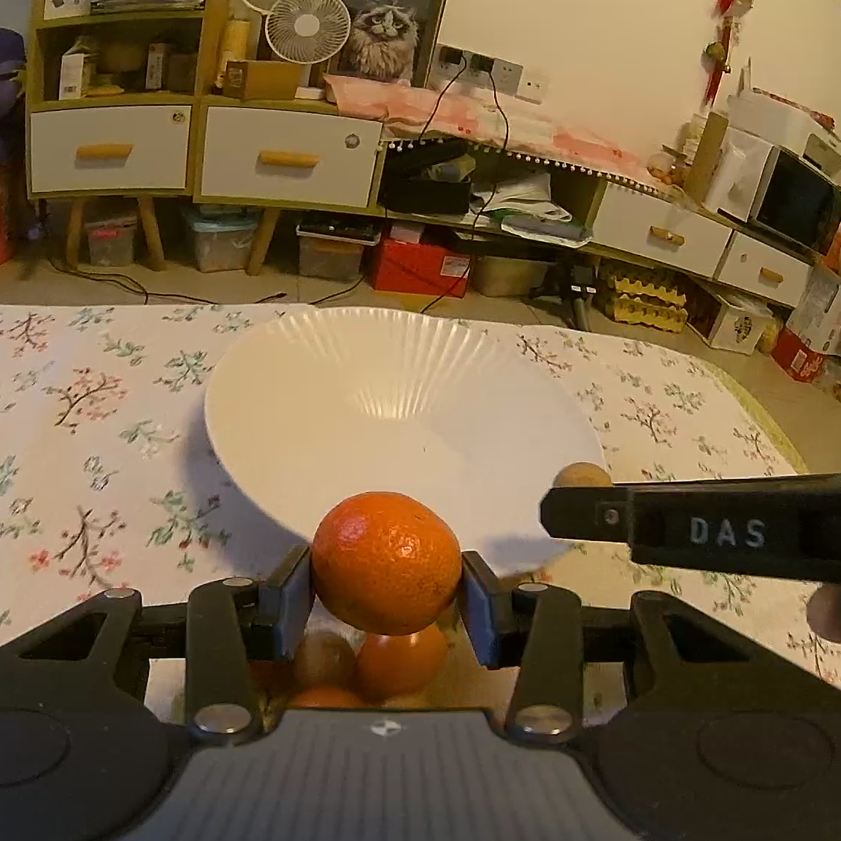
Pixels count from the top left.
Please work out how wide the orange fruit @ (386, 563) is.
It measures about 38 mm.
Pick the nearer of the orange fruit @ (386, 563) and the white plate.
Looks like the orange fruit.
